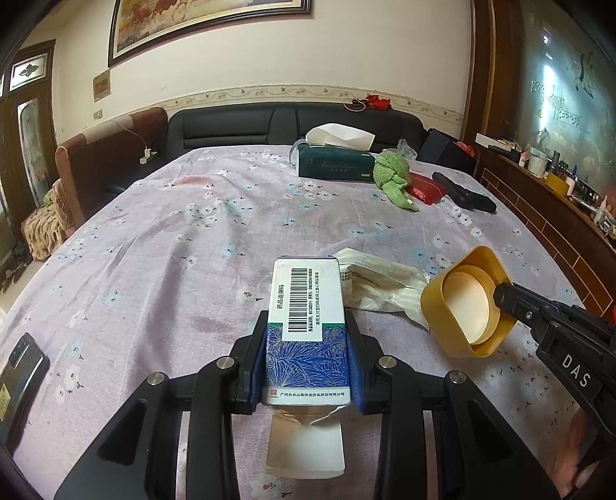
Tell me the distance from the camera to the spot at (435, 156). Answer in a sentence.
Judging by eye, the spot at (435, 156) is 1.102m from the camera.
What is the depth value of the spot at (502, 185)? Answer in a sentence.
The scene depth at the spot at (502, 185) is 0.789m.
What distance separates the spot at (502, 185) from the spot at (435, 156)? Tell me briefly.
Straight-line distance, the spot at (502, 185) to the spot at (435, 156): 0.434m.
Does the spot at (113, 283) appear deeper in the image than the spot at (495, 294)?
yes
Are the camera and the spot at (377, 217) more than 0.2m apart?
yes
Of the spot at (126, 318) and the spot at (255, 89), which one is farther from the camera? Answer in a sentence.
Comparing the spot at (255, 89) with the spot at (126, 318), the object at greater depth is the spot at (255, 89).
